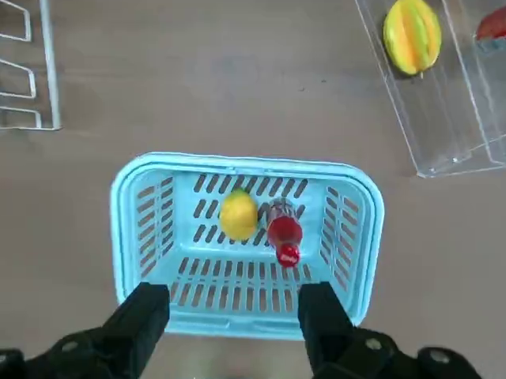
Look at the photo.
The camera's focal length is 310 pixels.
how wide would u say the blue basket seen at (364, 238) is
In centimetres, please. approx. 32.2 cm
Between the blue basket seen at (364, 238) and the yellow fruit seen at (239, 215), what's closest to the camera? the blue basket
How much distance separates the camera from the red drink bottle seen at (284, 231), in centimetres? approx. 40.1 cm
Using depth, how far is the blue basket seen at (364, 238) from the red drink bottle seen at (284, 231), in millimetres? approx. 100 mm
